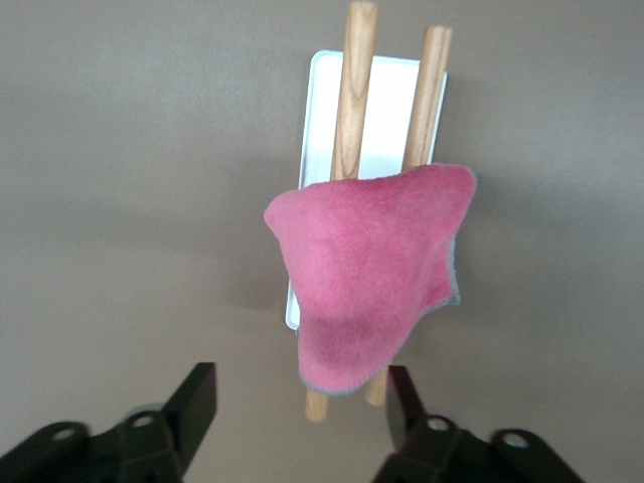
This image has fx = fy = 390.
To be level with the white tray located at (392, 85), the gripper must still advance 16.1 cm.
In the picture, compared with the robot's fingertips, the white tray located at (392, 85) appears higher.
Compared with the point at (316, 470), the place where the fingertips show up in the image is higher.
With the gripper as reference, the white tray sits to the right.
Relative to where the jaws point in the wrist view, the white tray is 17.7 cm up.
